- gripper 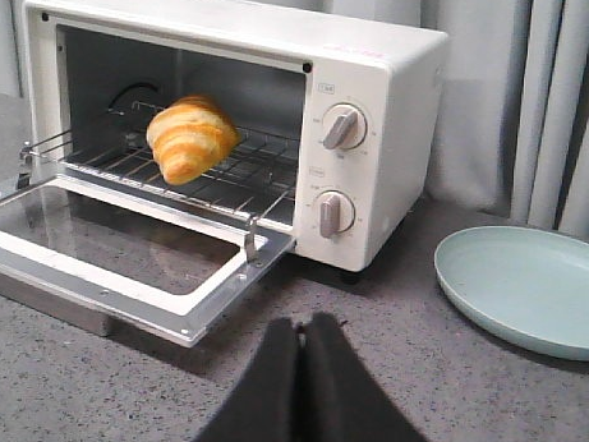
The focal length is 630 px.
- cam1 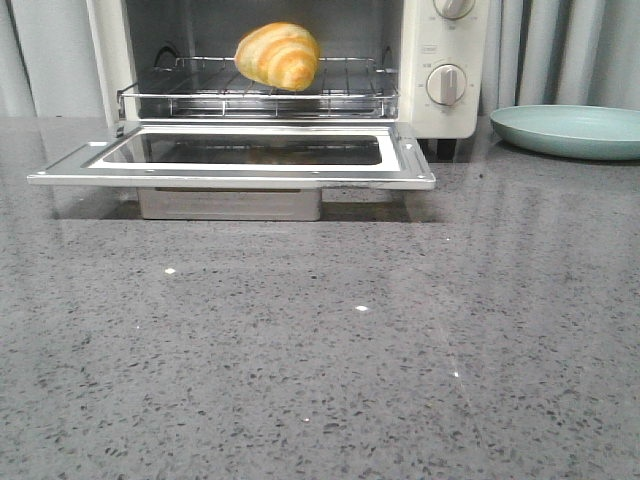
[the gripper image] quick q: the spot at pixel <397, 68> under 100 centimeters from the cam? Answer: Yes
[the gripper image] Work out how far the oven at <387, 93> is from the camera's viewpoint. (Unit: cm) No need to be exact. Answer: 47 centimeters
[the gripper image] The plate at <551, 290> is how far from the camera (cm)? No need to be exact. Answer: 59 centimeters
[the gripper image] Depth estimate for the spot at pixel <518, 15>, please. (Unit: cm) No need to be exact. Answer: 67 centimeters
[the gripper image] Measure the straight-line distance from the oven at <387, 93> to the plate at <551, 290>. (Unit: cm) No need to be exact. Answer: 26 centimeters
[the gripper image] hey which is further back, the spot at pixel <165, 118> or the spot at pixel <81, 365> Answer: The spot at pixel <165, 118>
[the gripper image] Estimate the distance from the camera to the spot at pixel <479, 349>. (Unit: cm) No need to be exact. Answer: 51 centimeters
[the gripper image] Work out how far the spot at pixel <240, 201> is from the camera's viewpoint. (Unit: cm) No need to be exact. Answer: 63 centimeters
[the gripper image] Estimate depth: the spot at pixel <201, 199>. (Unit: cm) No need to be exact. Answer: 61 centimeters
